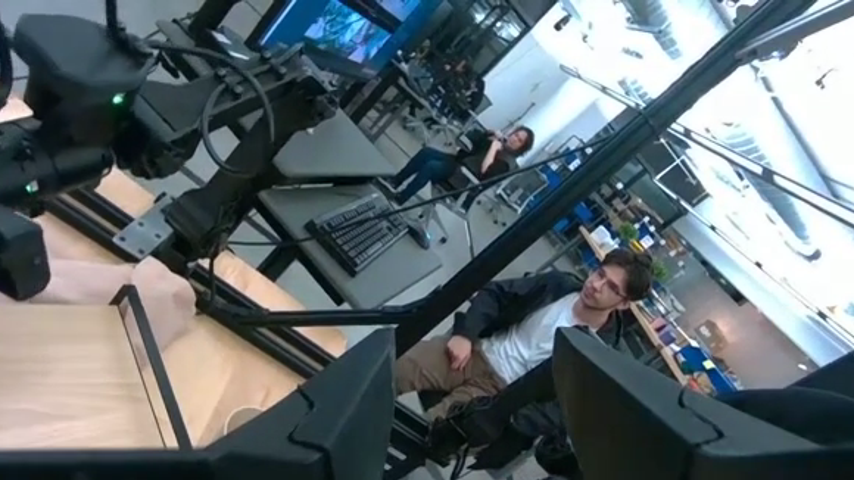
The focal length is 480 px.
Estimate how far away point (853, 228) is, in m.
2.775
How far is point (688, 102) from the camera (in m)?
0.615
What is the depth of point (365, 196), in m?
1.349
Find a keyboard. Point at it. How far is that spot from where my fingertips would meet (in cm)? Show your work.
Where the fingertips would meet: pixel (477, 352), depth ~ 11.0 cm
Keyboard: pixel (360, 242), depth ~ 113.8 cm
Forward = object depth - fingertip depth = 113.8 - 11.0 = 102.8 cm
Right of the fingertips ~ -18.5 cm
Down from the fingertips ~ -8.4 cm
Straight-line distance = sqrt(forward**2 + right**2 + down**2) = sqrt(102.8**2 + (-18.5)**2 + (-8.4)**2) = 104.8 cm
